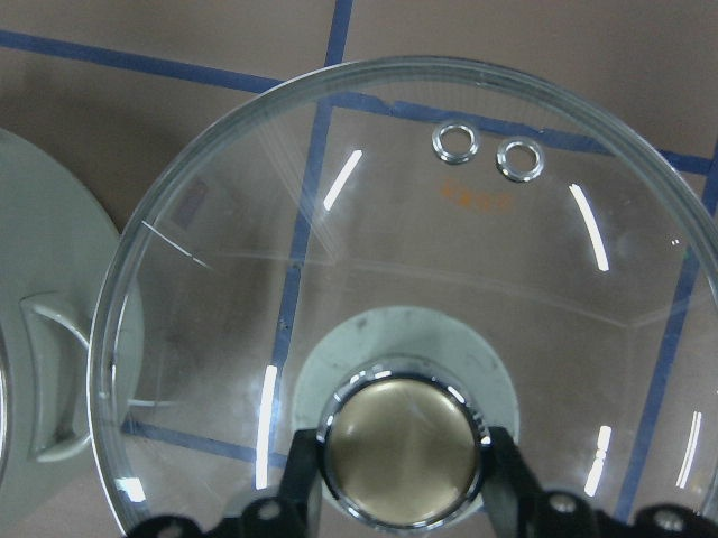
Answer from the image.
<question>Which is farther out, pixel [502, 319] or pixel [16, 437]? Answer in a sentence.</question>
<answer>Pixel [502, 319] sits farther back.</answer>
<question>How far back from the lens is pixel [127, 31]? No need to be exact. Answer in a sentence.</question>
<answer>I'd estimate 32 cm.</answer>
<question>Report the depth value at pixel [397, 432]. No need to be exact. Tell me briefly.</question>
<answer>About 14 cm.</answer>
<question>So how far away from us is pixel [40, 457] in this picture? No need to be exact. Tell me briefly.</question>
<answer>Looks like 23 cm.</answer>
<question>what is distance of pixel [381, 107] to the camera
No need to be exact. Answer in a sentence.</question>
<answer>It's roughly 30 cm from the lens.</answer>
